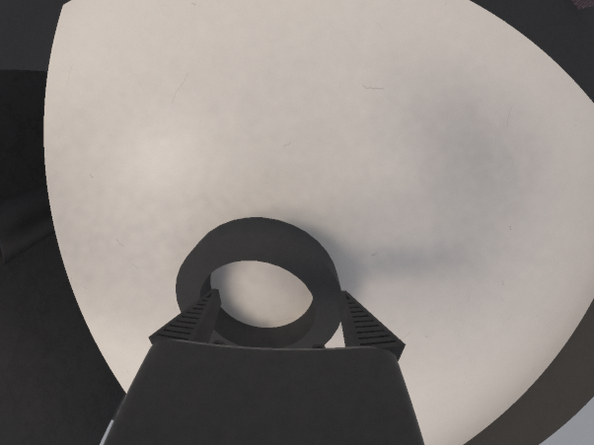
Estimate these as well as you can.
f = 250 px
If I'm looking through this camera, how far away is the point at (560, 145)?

About 122mm from the camera.

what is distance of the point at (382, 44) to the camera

Close to 112mm.

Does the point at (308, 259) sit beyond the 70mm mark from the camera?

Yes.

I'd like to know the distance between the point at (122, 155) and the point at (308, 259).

My estimate is 143mm.

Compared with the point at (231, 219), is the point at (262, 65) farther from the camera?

No.

